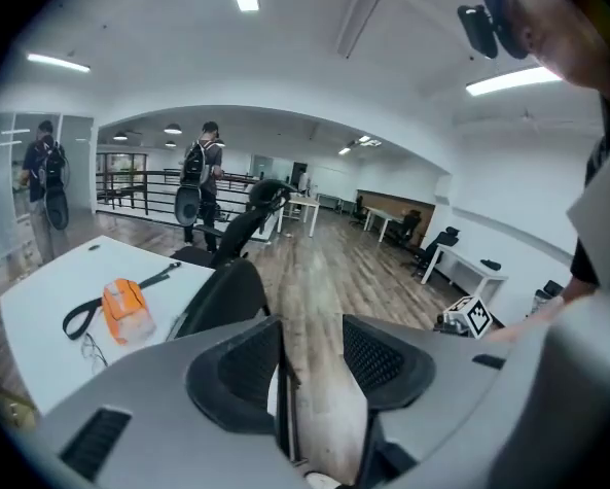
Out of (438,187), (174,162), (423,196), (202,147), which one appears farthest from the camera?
(174,162)

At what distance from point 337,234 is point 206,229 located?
11.043 ft

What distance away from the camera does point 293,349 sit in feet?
3.338

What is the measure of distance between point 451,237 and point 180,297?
12.157 feet

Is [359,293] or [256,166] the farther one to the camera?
[256,166]

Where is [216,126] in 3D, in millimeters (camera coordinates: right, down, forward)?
(-1020, -1354, 1389)

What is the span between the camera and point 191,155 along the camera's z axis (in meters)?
1.304

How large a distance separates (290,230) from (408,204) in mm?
3429

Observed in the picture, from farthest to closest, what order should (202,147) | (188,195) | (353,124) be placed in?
(353,124) > (188,195) > (202,147)

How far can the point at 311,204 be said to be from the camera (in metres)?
3.025

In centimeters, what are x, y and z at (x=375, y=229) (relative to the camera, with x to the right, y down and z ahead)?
(269.4, -58.8, 557.5)

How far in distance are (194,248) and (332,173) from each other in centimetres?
543.3

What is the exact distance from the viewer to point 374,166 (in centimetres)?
551.8

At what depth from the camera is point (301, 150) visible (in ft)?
16.787

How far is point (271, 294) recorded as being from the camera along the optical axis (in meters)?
1.515

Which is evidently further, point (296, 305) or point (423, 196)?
point (423, 196)

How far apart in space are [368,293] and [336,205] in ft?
16.426

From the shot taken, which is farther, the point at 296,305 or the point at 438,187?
the point at 438,187

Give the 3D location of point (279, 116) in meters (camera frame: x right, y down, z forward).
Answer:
(-0.888, -4.311, 4.352)

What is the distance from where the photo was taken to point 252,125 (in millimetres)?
4566

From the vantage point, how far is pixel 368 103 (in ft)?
5.985

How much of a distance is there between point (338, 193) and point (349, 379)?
5.816 meters

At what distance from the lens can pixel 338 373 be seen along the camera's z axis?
88.7 centimetres
